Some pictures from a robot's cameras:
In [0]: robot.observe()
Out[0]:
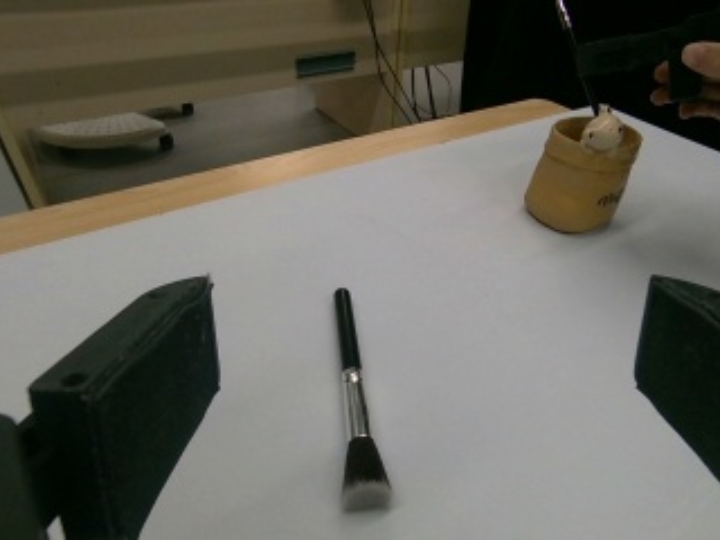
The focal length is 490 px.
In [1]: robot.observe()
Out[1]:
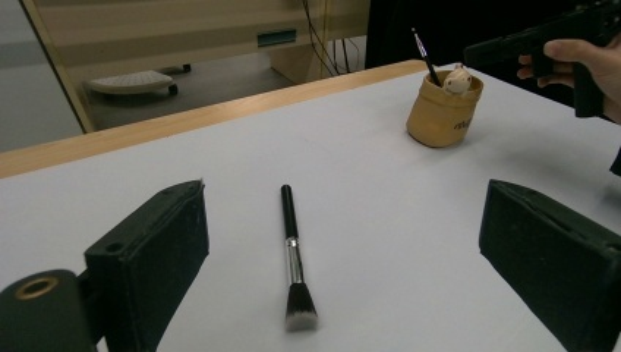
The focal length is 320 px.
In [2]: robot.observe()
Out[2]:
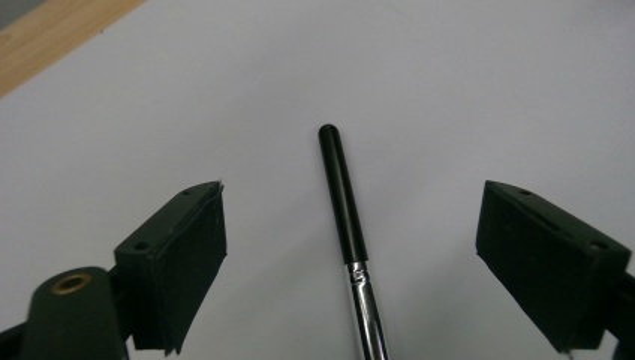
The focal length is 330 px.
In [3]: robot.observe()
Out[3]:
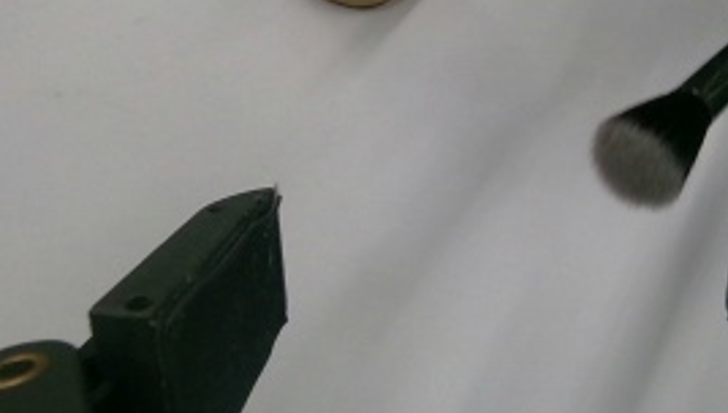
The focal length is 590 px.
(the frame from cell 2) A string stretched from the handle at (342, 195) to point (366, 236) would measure 2.4 centimetres.
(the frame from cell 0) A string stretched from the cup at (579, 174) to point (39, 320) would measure 40.2 centimetres.
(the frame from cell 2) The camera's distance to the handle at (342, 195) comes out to 16.1 centimetres.
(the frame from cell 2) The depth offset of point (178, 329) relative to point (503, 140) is -9.7 centimetres.
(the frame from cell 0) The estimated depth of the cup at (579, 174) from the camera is 38.3 centimetres.
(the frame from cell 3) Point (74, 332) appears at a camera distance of 25.1 centimetres.
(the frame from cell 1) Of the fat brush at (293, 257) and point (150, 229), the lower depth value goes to point (150, 229).
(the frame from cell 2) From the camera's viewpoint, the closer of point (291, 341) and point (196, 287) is point (196, 287).
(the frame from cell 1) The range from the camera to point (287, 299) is 23.1 centimetres.
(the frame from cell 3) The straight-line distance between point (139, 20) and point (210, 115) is 8.9 centimetres.
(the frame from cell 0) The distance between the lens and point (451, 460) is 24.8 centimetres.
